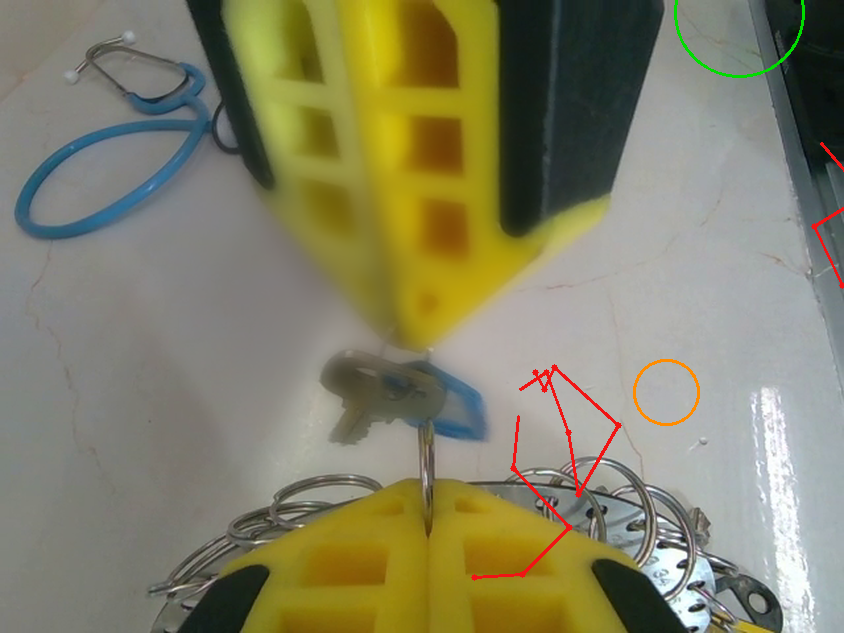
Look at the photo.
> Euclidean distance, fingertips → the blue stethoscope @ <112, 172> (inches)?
Roughly 17.4 inches.
